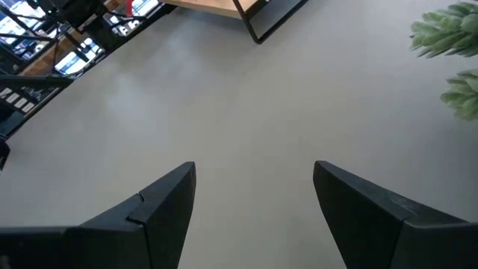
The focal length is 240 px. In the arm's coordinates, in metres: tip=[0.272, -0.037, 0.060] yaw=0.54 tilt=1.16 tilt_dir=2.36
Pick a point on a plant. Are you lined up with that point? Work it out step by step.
Plant: at (445, 33)
Where the gripper would land if lowered straight down: (307, 225)
Offset right in the image: about 0.080 m
Offset up in the image: about 0.023 m
Image right, in the arm's axes = (cos(yaw), sin(yaw)) = (cos(0.54), sin(0.54)) = (0.858, 0.514)
Image up, in the arm's axes = (-sin(yaw), cos(yaw)) = (-0.514, 0.858)
Move = offset right * image right + offset up * image up = 0.080 * (0.858, 0.514) + 0.023 * (-0.514, 0.858) = (0.057, 0.061) m
Target = tip + move = (0.272, -0.037) + (0.057, 0.061) = (0.329, 0.024) m
Distance to move = sqrt(0.057^2 + 0.061^2) = 0.083 m
Lined up (within 0.02 m)? 0.083 >= 0.02, so no
